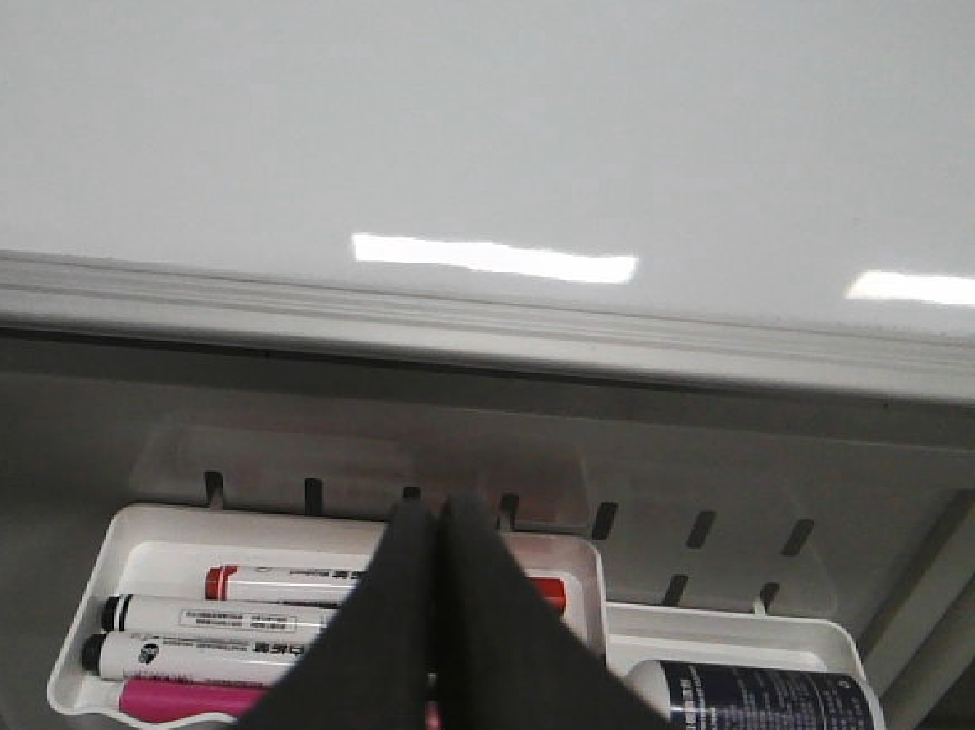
[INFO] fingertips to the dark blue bottle located at (766,710) (cm): 26.9
[INFO] fingertips to the red marker located at (306,581) (cm): 23.2
[INFO] fingertips to the small white plastic tray located at (88,638) (cm): 24.4
